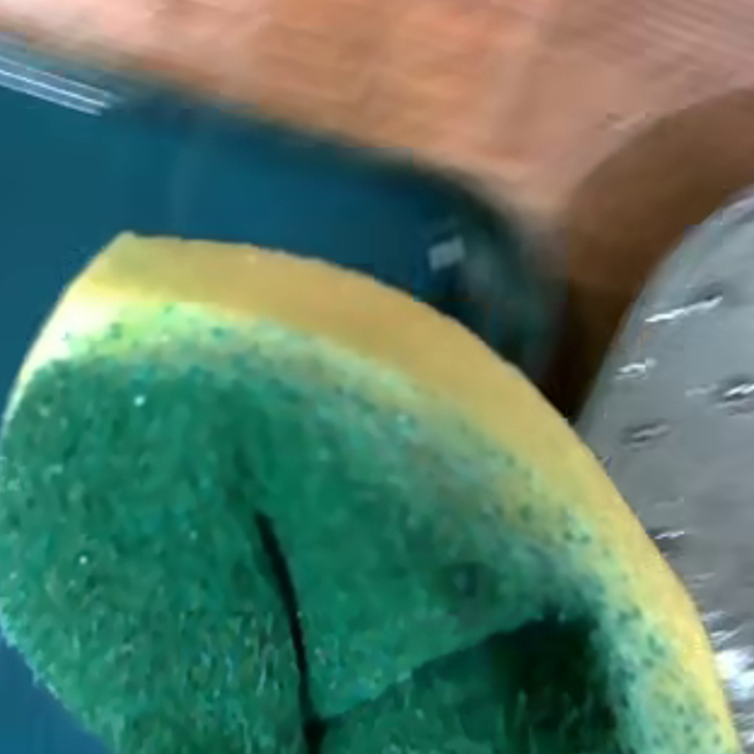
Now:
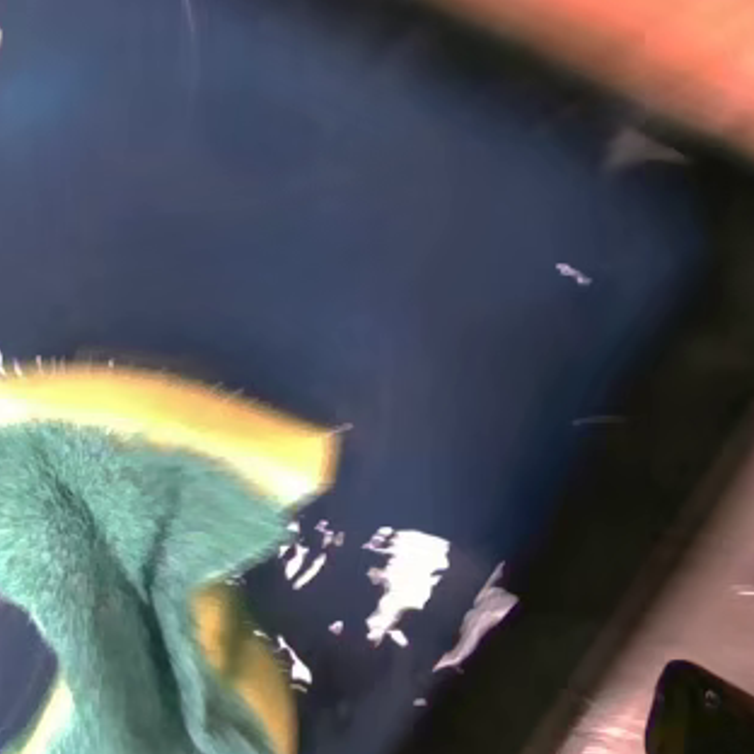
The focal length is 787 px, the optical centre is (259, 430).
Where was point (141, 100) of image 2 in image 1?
out of view
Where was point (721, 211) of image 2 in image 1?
[454, 221]
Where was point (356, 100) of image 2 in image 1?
[80, 162]
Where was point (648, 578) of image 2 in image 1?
hidden
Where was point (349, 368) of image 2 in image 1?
hidden
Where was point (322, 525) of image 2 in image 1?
hidden
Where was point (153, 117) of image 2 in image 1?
out of view
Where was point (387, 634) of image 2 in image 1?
hidden
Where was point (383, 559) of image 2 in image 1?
hidden
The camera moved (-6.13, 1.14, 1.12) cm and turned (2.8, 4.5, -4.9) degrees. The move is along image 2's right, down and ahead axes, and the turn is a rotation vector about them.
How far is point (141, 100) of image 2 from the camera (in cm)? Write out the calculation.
Same point in image 1: out of view, so can't triangulate
Depth by eye ≈ 14.2 cm
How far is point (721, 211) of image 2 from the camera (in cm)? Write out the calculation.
Same point in image 1: (454, 221)
Lens distortion: small
Without the rotation = (454, 221) rotated by (-2.8, -4.5, 4.9) degrees = (403, 279)
Parallax in x = 403 - 721 = -318 px
Pixels from centre = 403 - 259 = 144 px
Depth = (focal length × move right - pixels from centre × move ahead) / parallax = (787 × (-6.13) - 144 × 1.12) / (-318) = (-4824.31 - 161.28) / (-318) = -4985.59 / (-318) = 15.7 cm
